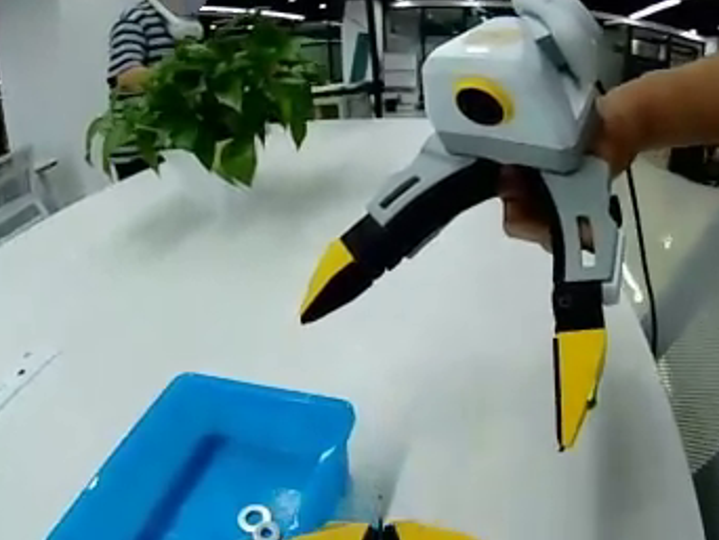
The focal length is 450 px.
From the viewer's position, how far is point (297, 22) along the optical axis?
5133 mm

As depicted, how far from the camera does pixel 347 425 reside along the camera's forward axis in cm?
22.6

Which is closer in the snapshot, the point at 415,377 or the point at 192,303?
the point at 415,377

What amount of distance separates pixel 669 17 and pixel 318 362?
21.493ft

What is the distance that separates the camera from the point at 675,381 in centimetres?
32.7

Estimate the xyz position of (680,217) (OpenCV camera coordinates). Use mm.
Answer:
(2564, -511, 2904)

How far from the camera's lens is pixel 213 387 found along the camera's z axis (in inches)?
10.32

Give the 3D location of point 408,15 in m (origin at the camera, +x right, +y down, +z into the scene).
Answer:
(0.633, -3.543, 5.410)

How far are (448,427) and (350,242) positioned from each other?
146 millimetres

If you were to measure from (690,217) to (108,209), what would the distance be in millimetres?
3872

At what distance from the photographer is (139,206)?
0.869 meters

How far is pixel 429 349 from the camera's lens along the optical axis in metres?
0.365

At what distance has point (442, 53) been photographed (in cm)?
18.0

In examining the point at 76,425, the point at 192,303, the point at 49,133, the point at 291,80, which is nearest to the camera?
the point at 76,425

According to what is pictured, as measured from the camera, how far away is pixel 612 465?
235 millimetres

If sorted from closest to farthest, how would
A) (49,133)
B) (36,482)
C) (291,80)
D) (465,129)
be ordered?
(465,129) < (36,482) < (291,80) < (49,133)

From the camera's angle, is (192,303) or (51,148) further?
(51,148)

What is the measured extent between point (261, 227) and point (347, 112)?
2238mm

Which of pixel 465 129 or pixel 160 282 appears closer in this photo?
pixel 465 129

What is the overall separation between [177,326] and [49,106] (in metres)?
3.013

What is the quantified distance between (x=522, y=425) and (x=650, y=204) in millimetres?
3790

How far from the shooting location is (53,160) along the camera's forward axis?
2428 millimetres

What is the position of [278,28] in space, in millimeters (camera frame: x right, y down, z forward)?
(-139, -417, 673)
